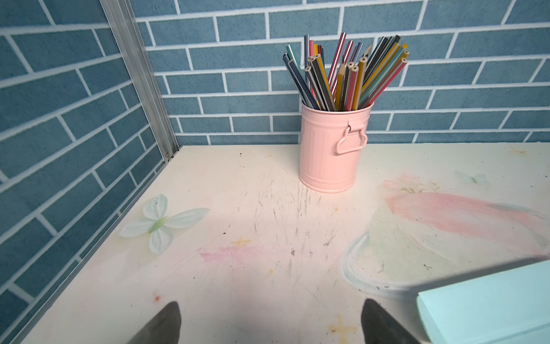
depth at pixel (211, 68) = 17.0 in.
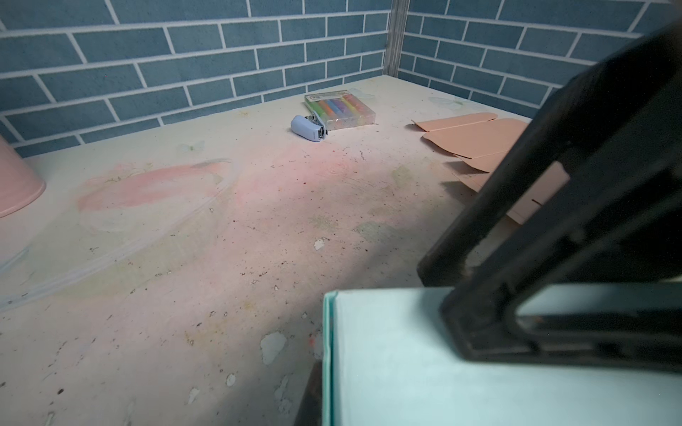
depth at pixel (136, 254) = 9.3 in.
